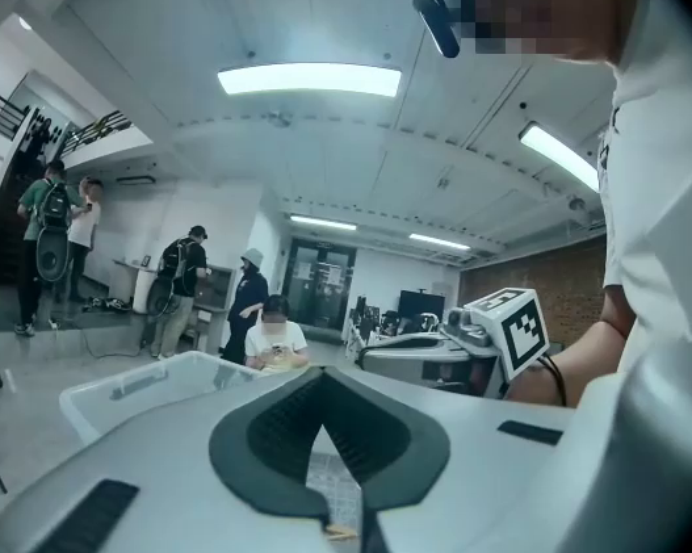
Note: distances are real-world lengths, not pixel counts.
The distance of the spot at 281,238 from the spot at 474,376 is about 4.2 m.
From the lens, the spot at 281,238 is about 4.0 m away.
The camera sees the spot at 481,290 at a depth of 4.2 m.
Depth-wise, of the spot at 276,365 and the spot at 474,376, the nearer is the spot at 474,376.
The spot at 218,220 is at a depth of 2.7 m.
Comparing the spot at 397,276 and the spot at 342,171, the smaller distance from the camera belongs to the spot at 342,171.
